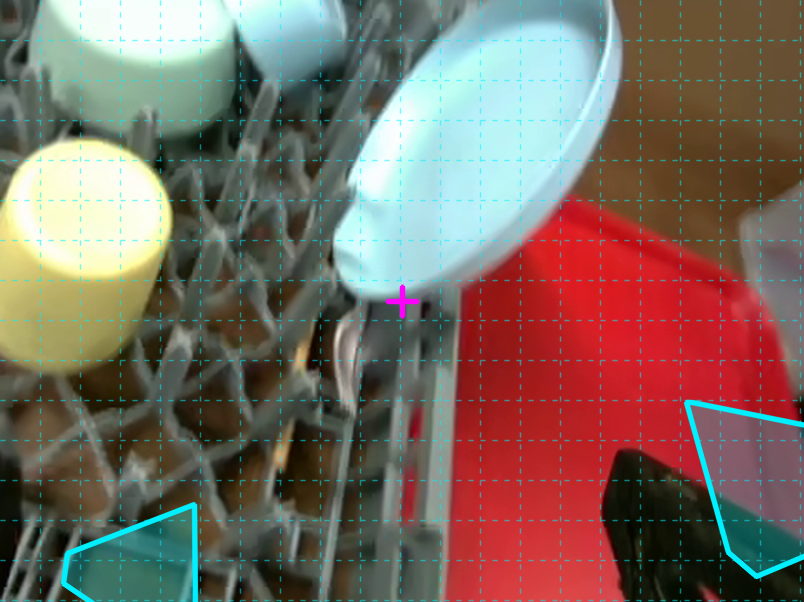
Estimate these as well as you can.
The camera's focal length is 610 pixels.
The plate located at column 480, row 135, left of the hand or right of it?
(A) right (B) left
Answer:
(A)
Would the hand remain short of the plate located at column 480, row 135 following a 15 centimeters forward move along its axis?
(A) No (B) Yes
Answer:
(B)
